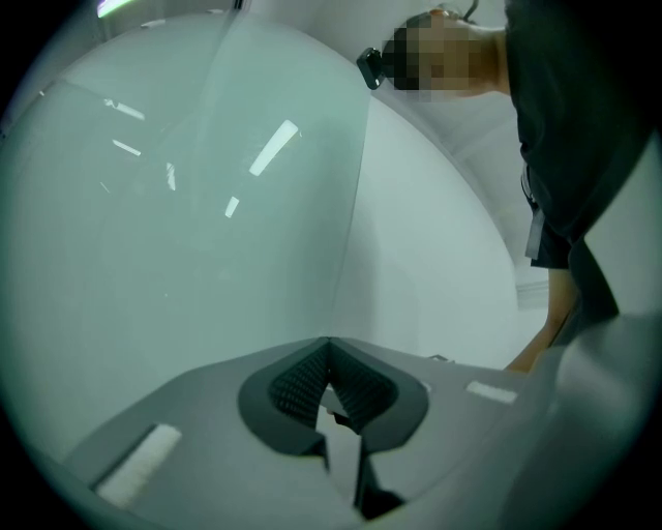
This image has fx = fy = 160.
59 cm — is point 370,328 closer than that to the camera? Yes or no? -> yes
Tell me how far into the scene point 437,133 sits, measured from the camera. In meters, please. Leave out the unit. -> 0.741
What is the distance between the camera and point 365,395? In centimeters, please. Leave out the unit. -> 6.7
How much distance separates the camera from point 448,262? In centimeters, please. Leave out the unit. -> 44.4
